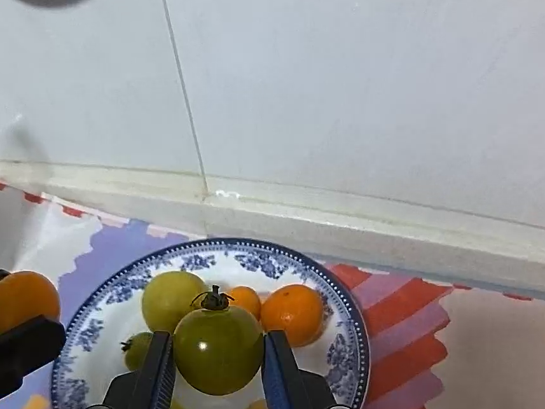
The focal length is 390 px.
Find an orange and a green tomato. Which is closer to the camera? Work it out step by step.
Orange: at (294, 314), depth ~ 23.9 cm
Green tomato: at (219, 350), depth ~ 10.7 cm
Comparison: 10.7 < 23.9
Closer to the camera: green tomato
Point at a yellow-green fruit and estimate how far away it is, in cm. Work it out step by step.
Pixel: (173, 299)
Edge pixels: (145, 323), (190, 273)
Size in the image = sqrt((190 - 145)**2 + (323 - 273)**2) = 67 px
Real size ~ 4.6 cm
Distance = focal length * real size / size in the image = 390 * 4.6 / 67 = 26.8 cm
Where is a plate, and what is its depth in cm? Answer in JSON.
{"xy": [346, 359], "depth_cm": 22.9}
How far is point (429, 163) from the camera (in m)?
0.230
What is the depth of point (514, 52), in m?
0.156
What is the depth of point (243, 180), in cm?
31.3
